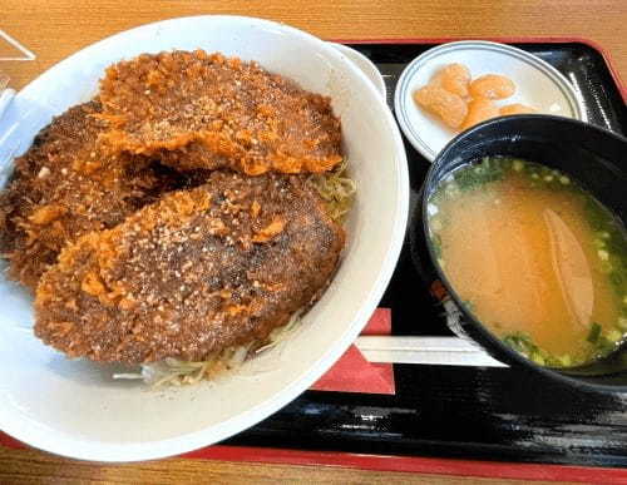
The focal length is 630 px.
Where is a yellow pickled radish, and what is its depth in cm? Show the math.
Position in the image: (442, 104)
Endpoints: (416, 90), (464, 118)
Size in the image = sqrt((464 - 416)**2 + (118 - 90)**2) = 56 px
Actual size ~ 3.1 cm
Depth = focal length * actual size / size in the image = 630 * 3.1 / 56 = 34.9 cm
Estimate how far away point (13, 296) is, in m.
0.266
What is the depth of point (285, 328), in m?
0.257
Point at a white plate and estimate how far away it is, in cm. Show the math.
Position in the image: (482, 63)
Endpoints: (394, 100), (564, 78)
Size in the image = sqrt((564 - 394)**2 + (100 - 78)**2) = 171 px
Actual size ~ 10.2 cm
Depth = focal length * actual size / size in the image = 630 * 10.2 / 171 = 37.6 cm
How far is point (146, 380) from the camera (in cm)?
25.3
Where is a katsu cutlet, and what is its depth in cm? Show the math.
Position in the image: (191, 273)
Endpoints: (35, 326), (334, 223)
Size in the image = sqrt((334 - 35)**2 + (326 - 223)**2) = 316 px
Actual size ~ 12.2 cm
Depth = focal length * actual size / size in the image = 630 * 12.2 / 316 = 24.3 cm
